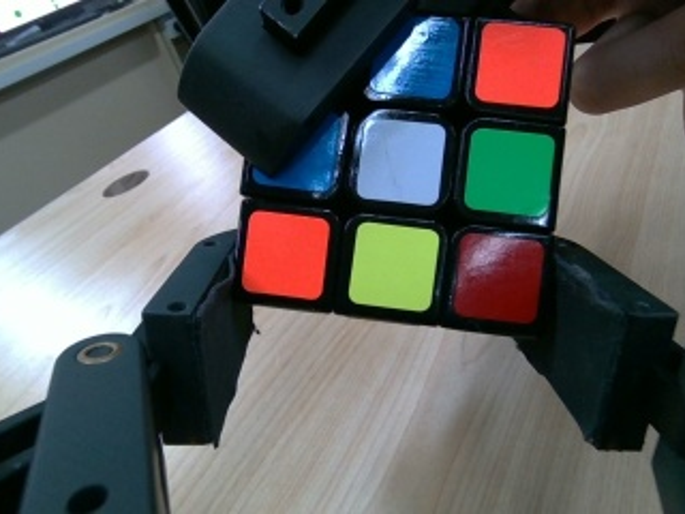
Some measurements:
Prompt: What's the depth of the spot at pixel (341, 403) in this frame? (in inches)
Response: About 7.4 in.

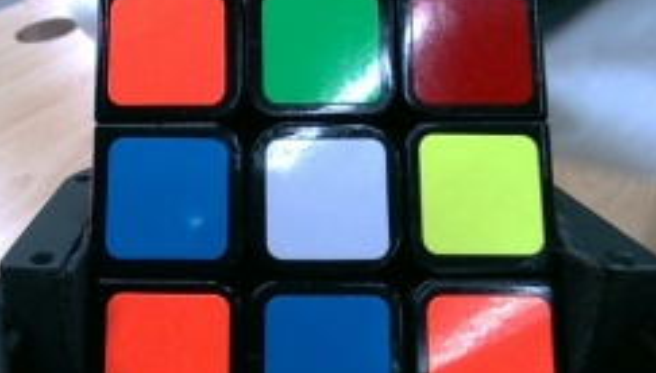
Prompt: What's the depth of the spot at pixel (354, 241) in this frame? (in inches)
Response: About 3.1 in.

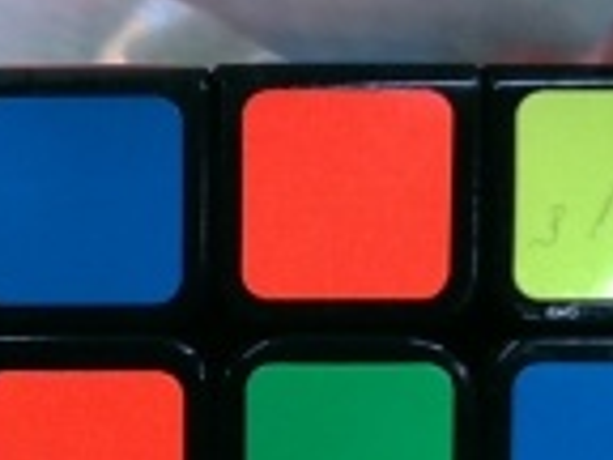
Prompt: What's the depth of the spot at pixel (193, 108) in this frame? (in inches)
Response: About 2.7 in.

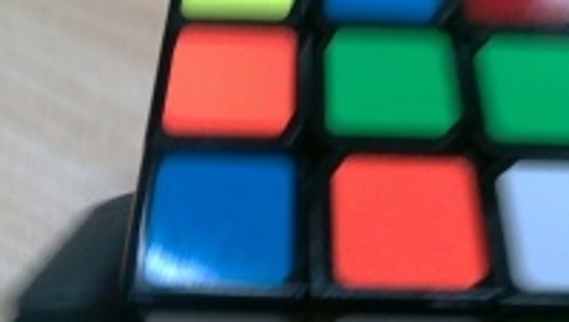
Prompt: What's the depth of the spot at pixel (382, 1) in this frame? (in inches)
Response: About 2.9 in.

